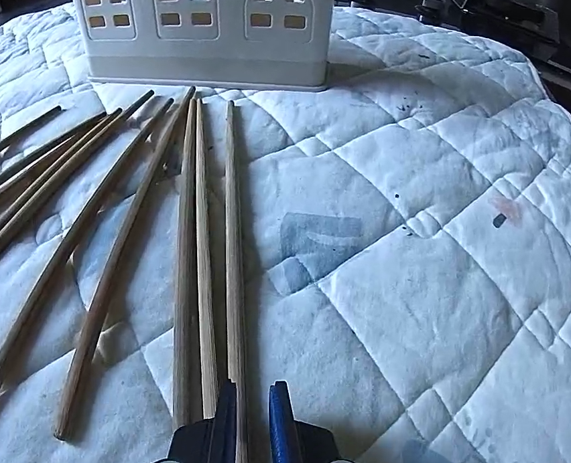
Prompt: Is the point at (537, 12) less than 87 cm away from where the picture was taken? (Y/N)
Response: Y

